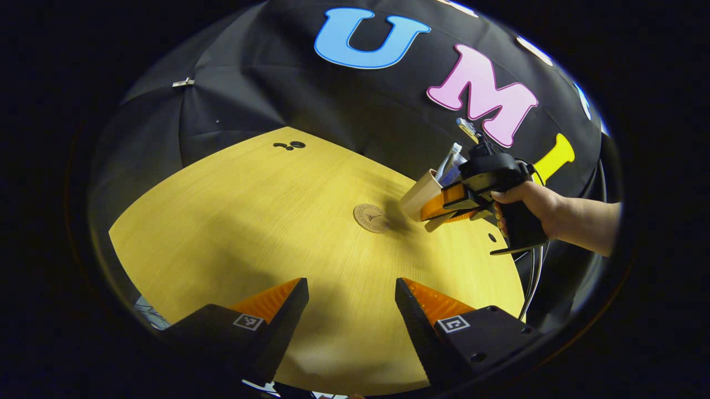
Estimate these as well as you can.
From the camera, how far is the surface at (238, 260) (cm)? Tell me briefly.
19.4 cm.
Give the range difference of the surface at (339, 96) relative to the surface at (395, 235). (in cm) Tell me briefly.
By about 10.5 cm.
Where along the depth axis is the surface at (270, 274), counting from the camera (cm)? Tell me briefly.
Maybe 20.2 cm.
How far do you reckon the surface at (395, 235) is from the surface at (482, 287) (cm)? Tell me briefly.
Around 29.4 cm.
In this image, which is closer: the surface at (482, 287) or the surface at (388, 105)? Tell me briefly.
Going with the surface at (482, 287).
